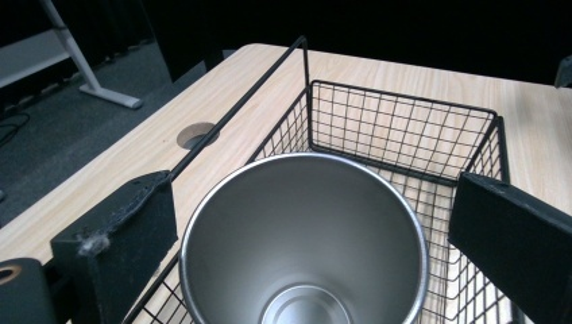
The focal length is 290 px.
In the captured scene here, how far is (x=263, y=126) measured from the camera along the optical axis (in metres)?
0.34

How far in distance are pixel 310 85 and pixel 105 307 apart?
0.755 ft

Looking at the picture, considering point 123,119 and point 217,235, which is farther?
point 123,119

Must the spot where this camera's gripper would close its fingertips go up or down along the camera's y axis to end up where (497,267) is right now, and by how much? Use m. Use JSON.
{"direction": "down", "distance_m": 0.019}

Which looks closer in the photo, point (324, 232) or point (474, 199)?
point (474, 199)

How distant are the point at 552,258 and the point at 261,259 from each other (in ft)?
0.43

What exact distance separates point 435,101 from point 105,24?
2.44 meters

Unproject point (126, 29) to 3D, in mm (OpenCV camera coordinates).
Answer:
(-1190, -990, 2161)

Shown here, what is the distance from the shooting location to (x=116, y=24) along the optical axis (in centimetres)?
209.4

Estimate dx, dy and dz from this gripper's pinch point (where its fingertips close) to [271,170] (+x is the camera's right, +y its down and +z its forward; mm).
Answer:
(-16, -3, 22)

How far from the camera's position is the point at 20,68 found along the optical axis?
1.48 m

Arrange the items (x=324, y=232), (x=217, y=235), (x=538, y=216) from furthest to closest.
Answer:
(x=324, y=232) > (x=217, y=235) > (x=538, y=216)

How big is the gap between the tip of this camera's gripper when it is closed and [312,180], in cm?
2.7

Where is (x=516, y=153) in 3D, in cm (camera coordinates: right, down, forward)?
(22.6, -0.9, 28.6)

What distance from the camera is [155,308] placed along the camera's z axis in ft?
0.66

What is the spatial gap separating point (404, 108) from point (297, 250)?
0.827ft

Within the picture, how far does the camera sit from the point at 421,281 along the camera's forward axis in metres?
0.09

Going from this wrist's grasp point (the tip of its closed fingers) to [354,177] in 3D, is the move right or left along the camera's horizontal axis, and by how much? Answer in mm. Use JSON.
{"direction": "right", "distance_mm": 20}

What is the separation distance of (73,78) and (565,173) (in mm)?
2481

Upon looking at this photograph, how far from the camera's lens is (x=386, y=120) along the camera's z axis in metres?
0.34

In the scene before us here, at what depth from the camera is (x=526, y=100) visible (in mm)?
346

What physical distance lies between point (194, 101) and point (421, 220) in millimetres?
307

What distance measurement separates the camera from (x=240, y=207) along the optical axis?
0.14m

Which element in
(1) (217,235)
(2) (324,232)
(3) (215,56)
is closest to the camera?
(1) (217,235)

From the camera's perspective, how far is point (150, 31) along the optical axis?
7.681ft

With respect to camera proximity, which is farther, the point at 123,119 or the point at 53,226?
the point at 123,119

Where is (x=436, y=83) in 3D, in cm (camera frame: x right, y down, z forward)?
(19.9, -10.5, 38.5)
